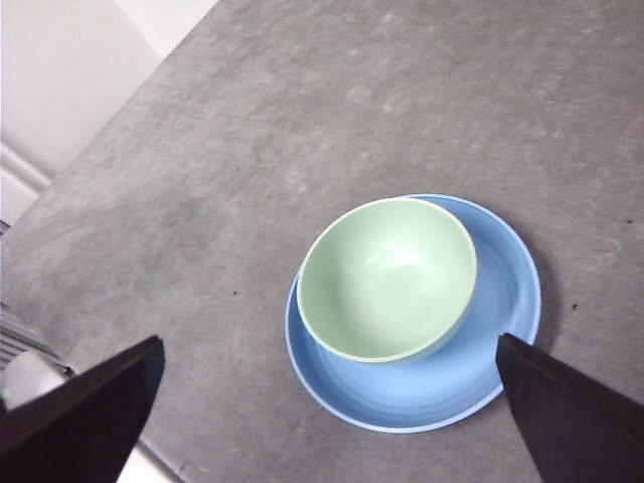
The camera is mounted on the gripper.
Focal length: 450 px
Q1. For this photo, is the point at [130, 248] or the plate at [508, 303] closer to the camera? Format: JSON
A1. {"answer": "plate at [508, 303]"}

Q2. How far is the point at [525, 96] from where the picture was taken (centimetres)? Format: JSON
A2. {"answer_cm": 44.8}

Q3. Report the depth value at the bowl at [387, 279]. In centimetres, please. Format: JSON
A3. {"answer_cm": 39.0}

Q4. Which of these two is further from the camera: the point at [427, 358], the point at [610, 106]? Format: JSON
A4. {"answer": "point at [610, 106]"}

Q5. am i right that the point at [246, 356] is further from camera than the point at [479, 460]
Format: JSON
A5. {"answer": true}

